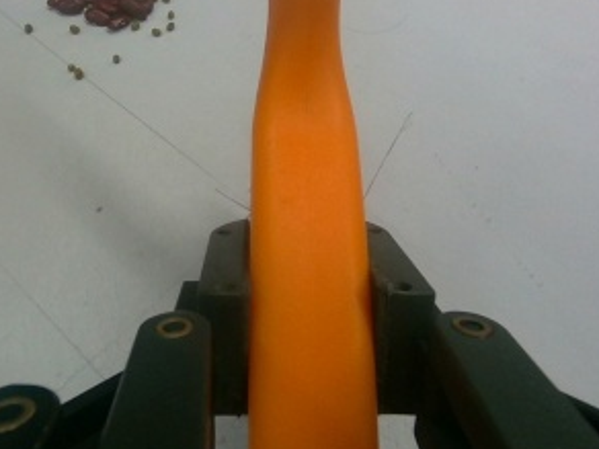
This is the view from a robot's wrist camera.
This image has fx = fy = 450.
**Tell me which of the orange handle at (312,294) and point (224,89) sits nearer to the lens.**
The orange handle at (312,294) is nearer the lens.

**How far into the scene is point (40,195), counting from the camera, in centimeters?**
18.9 centimeters or so.

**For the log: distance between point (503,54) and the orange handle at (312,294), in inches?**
roughly 10.2 inches

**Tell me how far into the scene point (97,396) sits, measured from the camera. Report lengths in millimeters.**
63 millimeters, roughly.

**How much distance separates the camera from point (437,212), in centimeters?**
21.5 centimeters.

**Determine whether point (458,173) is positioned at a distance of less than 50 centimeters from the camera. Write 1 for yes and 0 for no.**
1

